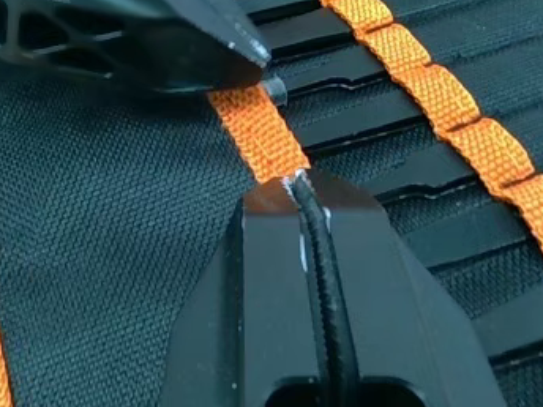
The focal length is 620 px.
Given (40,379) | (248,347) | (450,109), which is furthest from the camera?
(450,109)

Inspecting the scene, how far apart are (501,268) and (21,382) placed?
0.075 metres

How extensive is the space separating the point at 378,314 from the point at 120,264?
0.052 metres

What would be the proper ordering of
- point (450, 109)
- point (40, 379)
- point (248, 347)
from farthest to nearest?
point (450, 109) → point (40, 379) → point (248, 347)

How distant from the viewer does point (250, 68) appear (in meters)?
0.104

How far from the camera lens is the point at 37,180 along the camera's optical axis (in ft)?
0.368

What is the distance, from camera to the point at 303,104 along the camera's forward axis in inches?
4.76

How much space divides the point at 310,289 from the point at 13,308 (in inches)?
2.24

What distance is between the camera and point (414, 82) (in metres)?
0.118

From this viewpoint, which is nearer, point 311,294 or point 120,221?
point 311,294

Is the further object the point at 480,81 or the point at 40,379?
the point at 480,81

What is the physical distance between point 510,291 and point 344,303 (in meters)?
0.043

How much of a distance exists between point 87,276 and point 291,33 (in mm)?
63

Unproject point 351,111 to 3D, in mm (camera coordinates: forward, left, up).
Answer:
(117, -15, 18)

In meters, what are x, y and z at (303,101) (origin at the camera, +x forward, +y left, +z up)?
(0.121, -0.006, 0.020)

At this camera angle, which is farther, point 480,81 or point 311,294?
point 480,81

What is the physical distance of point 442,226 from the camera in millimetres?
102

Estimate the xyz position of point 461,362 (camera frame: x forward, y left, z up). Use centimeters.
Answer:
(6.4, -1.9, -1.6)

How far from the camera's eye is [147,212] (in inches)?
4.22

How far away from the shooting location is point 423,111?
115 millimetres

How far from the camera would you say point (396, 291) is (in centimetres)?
6.8

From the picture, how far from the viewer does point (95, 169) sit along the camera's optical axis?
0.367 feet

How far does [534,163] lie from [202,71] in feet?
0.191
